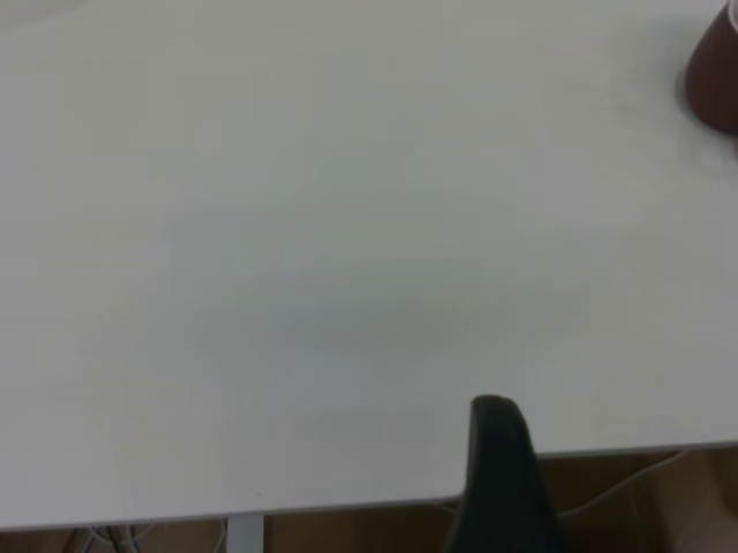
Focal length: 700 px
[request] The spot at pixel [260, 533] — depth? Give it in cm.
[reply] 114.9 cm
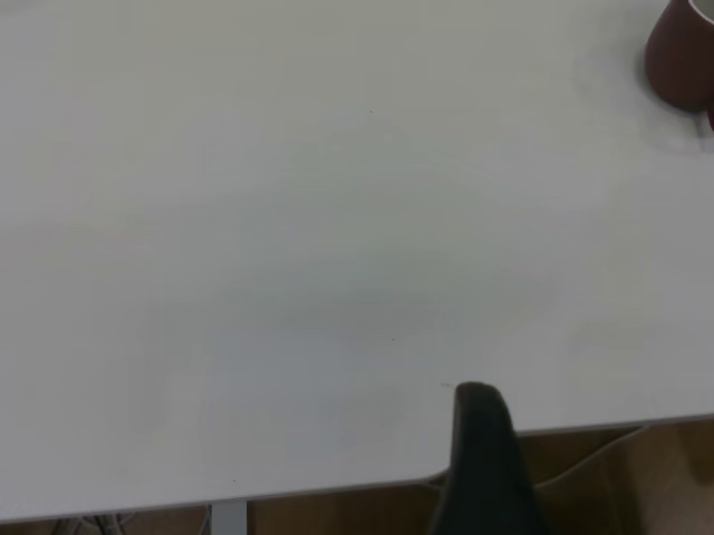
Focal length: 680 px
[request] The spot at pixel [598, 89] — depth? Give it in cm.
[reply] 57.6 cm
